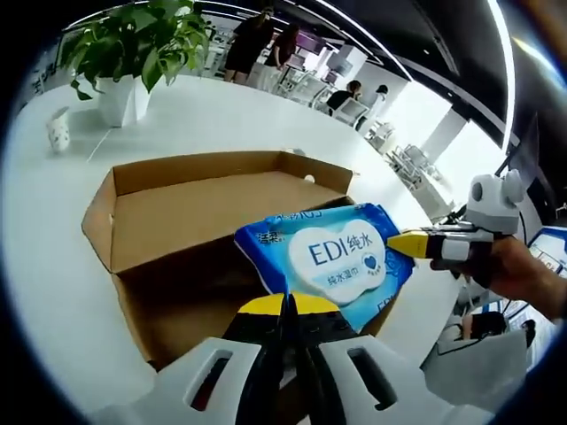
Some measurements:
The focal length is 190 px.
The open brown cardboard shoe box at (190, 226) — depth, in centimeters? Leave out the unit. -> 14.6
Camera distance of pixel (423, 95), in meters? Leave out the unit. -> 3.689
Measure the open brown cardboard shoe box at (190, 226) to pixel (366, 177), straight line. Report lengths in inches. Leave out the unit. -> 23.9
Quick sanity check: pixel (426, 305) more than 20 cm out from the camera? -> yes
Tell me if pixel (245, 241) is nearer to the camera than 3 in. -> no
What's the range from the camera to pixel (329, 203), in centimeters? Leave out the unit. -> 23.9
